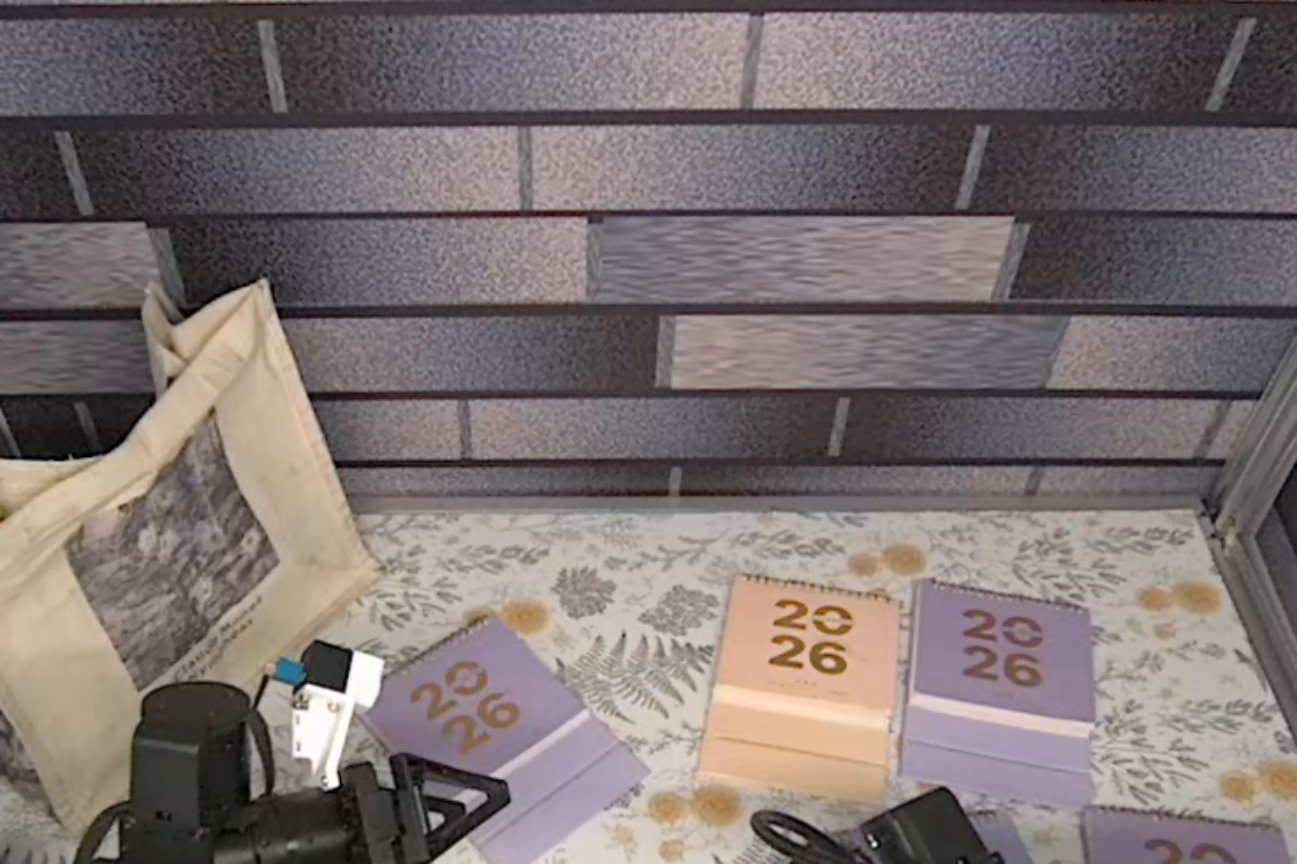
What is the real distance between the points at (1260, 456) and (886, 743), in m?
0.489
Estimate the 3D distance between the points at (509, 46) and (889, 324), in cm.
41.5
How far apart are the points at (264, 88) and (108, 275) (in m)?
0.228
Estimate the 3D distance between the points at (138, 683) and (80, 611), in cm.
8.6
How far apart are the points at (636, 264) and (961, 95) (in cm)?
28.3
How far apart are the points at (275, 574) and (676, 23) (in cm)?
53.5
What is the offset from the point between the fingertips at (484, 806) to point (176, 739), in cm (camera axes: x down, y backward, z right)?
-5.7, 15.8, -14.6
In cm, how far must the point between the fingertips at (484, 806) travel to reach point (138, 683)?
34.3
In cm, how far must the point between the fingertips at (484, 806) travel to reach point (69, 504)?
34.8
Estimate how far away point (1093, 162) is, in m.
1.012
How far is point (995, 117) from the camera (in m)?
0.984
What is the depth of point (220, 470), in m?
1.010
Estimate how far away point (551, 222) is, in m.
1.054
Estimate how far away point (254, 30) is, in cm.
92.2
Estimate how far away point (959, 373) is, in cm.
116.8
